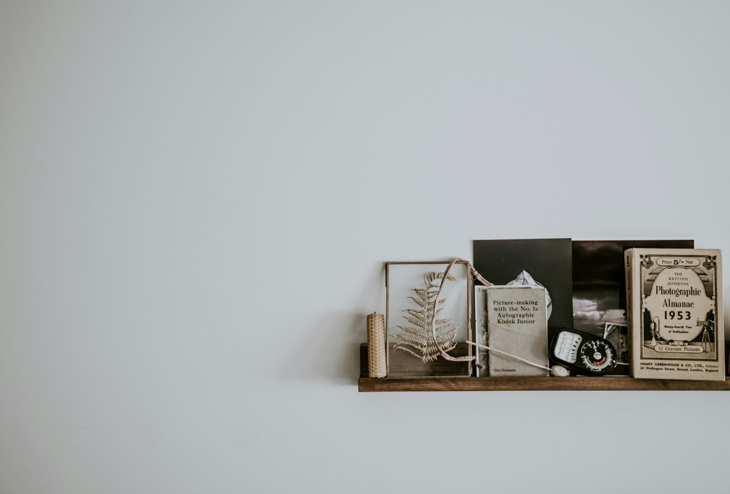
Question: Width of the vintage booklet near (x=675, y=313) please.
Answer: 12.8 centimetres

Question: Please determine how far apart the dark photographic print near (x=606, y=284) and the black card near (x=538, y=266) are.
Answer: 10.1 centimetres

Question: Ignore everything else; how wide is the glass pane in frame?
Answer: 12.1 centimetres

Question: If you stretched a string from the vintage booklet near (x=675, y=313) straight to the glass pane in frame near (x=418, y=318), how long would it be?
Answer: 34.9 centimetres

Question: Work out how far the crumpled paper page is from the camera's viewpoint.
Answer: 68.8 centimetres

